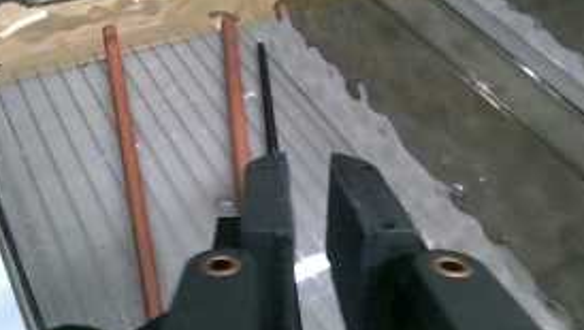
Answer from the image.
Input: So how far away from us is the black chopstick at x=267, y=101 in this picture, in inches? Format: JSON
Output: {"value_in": 9.6}
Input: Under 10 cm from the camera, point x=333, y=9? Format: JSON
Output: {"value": false}
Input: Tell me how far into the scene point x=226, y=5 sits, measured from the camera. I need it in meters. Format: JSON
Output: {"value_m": 0.276}
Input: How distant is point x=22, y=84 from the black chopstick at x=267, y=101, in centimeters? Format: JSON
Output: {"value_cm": 12.4}
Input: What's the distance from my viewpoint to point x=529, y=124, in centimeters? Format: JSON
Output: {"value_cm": 18.2}
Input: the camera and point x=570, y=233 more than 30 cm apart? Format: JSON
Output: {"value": false}
